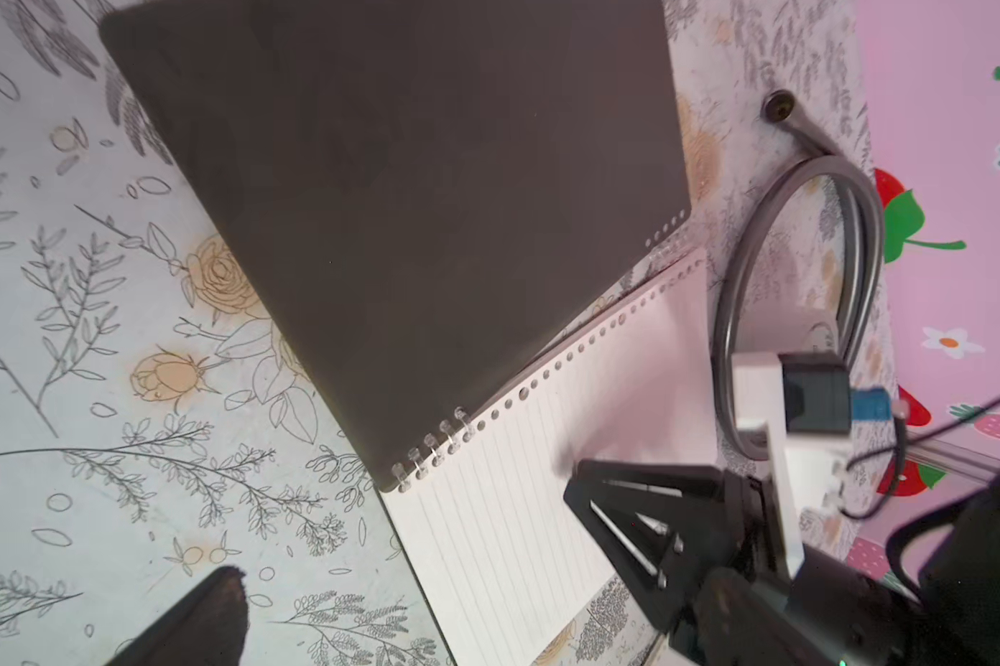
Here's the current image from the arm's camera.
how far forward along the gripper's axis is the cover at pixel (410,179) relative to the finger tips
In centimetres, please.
It's 14.6cm.

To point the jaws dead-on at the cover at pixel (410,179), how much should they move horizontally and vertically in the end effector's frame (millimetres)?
Aligning the claw with the cover at pixel (410,179) in gripper coordinates takes 32mm to the left and 42mm up.

